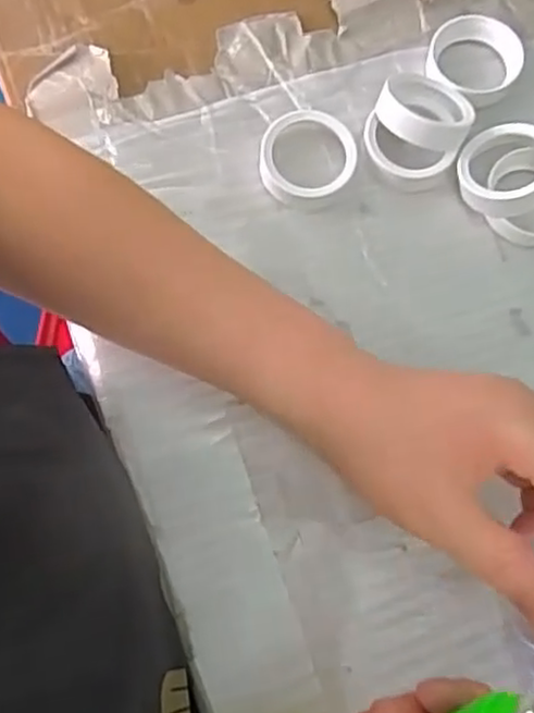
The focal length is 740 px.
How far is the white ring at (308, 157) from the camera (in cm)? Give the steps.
Edges: (258, 157), (358, 157)
Physical size ≈ 5.6 cm
Size in pixels = 358 - 258 = 100 px
Distance = focal length * physical size / size in pixels = 740 * 5.6 / 100 = 41.4 cm
